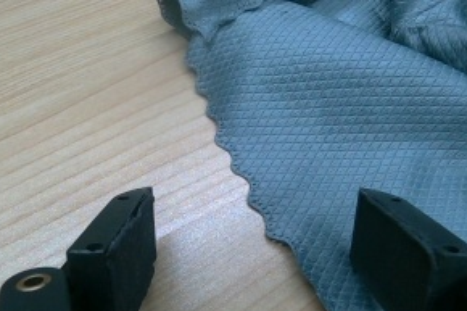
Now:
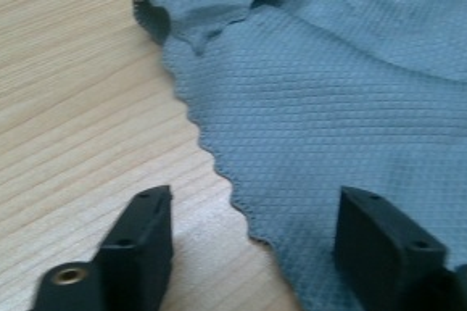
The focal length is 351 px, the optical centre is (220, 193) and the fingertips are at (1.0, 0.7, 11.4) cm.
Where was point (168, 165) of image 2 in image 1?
[200, 161]
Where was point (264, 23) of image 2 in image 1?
[288, 10]
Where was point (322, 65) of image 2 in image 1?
[348, 53]
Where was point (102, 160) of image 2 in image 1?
[133, 155]
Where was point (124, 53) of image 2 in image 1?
[155, 48]
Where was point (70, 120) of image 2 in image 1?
[100, 113]
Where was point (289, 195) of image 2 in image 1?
[306, 196]
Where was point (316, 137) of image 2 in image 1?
[336, 135]
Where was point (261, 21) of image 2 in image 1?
[285, 9]
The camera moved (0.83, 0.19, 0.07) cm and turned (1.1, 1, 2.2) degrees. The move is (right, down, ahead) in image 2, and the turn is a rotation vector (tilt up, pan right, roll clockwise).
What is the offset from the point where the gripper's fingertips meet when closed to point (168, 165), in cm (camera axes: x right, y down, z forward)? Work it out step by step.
Match in image 1: (200, 161)
Lens distortion: small
Without the rotation = (200, 161) rotated by (-1.1, -1, -2.2) degrees = (193, 169)
Shift in x = 193 − 168 = 25 px
Pixels from centre = 193 − 220 = -27 px
Depth = (focal length × move right − pixels from centre × move ahead) ÷ shift = (351 × 0.83 − (-27) × 0.07) ÷ 25 = (291.33 − (-1.89)) ÷ 25 = 293.22 ÷ 25 = 11.7 cm
Right of the camera = (x − centre x) × depth ÷ focal length = (168 − 220) × 11.7 ÷ 351 = -1.7 cm
Down from the camera = (y − centre y) × depth ÷ focal length = (165 − 193) × 11.7 ÷ 351 = -0.9 cm
Offset = (right, down, depth) − fingertips = (-1.7, -0.9, 11.7) − (1.0, 0.7, 11.4) = (-2.7, -1.6, 0.3) cm
If I closed now, would that point be between the fingertips? maybe
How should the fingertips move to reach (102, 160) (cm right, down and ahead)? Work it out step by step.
Match in image 1: (133, 155)
Lens distortion: small
Without the rotation = (133, 155) rotated by (-1.1, -1, -2.2) degrees = (125, 165)
Shift in x = 125 − 102 = 23 px
Pixels from centre = 125 − 220 = -95 px
Depth = (focal length × move right − pixels from centre × move ahead) ÷ shift = (351 × 0.83 − (-95) × 0.07) ÷ 23 = (291.33 − (-6.65)) ÷ 23 = 297.98 ÷ 23 = 13.0 cm
Right of the camera = (x − centre x) × depth ÷ focal length = (102 − 220) × 13.0 ÷ 351 = -4.4 cm
Down from the camera = (y − centre y) × depth ÷ focal length = (160 − 193) × 13.0 ÷ 351 = -1.2 cm
Offset = (right, down, depth) − fingertips = (-4.4, -1.2, 13.0) − (1.0, 0.7, 11.4) = (-5.4, -1.9, 1.6) cm
If I closed now, would that point be between the fingertips? no
